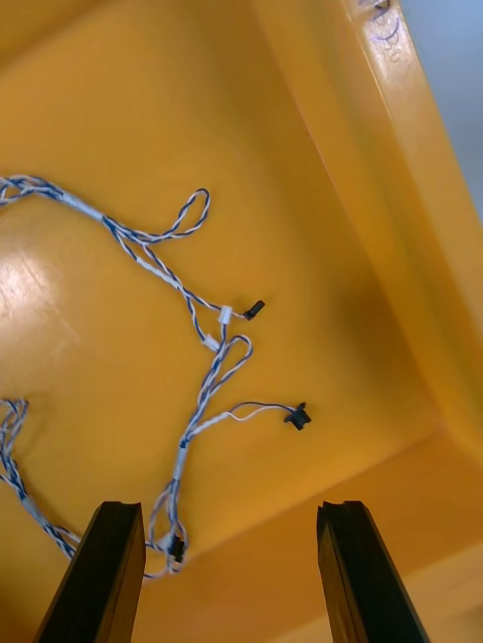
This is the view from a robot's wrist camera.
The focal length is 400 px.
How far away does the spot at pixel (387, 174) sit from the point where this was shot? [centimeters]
14.9
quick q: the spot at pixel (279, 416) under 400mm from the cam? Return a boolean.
true
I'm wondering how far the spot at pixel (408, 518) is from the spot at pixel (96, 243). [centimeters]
20.0
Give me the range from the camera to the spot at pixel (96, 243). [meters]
0.189
